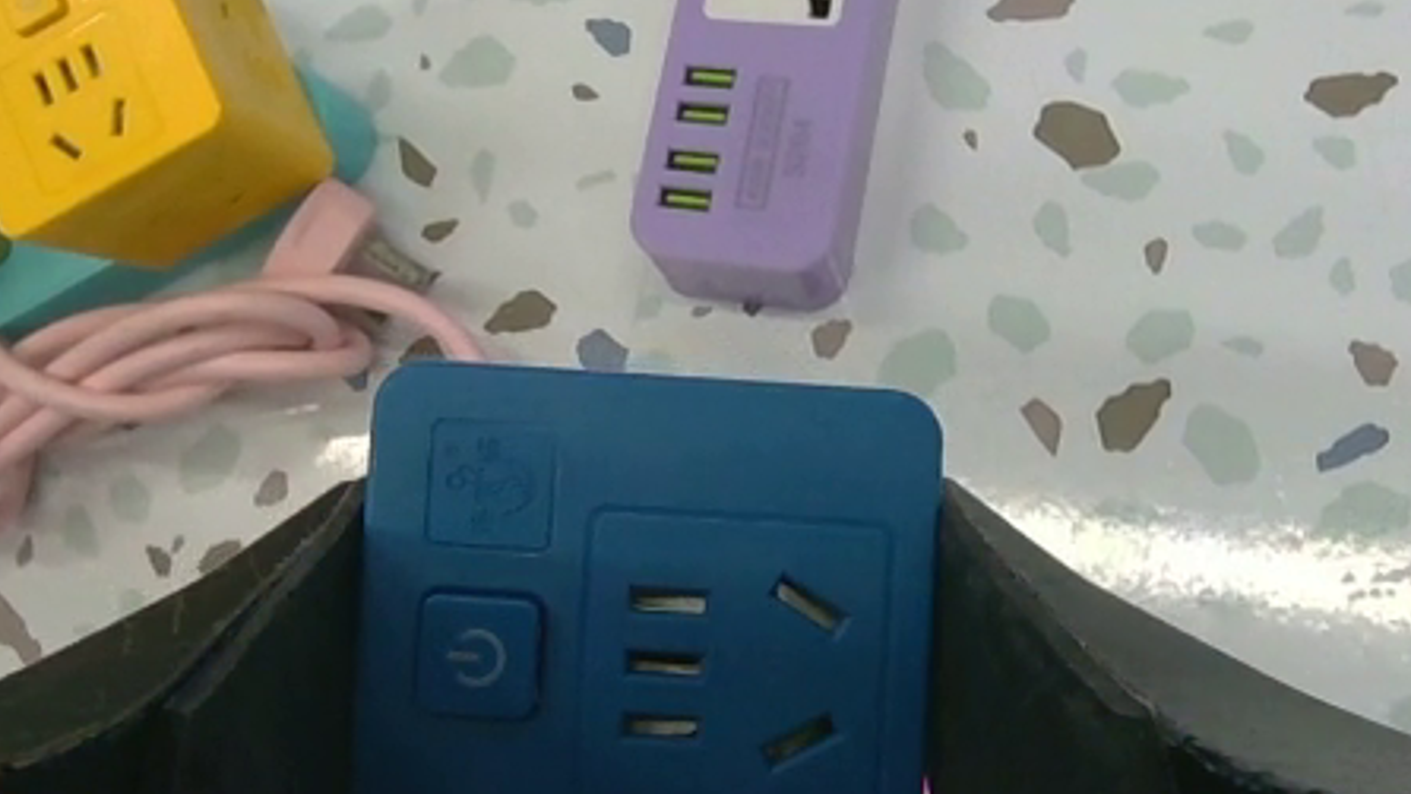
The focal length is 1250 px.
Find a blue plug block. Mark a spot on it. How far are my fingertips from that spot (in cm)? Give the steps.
Where the fingertips would meet: pixel (642, 510), depth ~ 14.9 cm
Blue plug block: pixel (640, 665), depth ~ 12.4 cm
Forward = object depth - fingertip depth = 12.4 - 14.9 = -2.5 cm
Right of the fingertips ~ 0.0 cm
Down from the fingertips ~ 1.2 cm
Distance = sqrt(forward**2 + right**2 + down**2) = sqrt((-2.5)**2 + 0.0**2 + 1.2**2) = 2.8 cm
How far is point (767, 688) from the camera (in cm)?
12.2
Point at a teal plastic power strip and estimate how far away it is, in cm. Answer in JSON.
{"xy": [36, 286], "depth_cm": 33.2}
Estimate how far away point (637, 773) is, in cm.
12.2
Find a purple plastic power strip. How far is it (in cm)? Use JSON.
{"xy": [751, 181], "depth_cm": 28.9}
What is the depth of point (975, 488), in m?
0.29
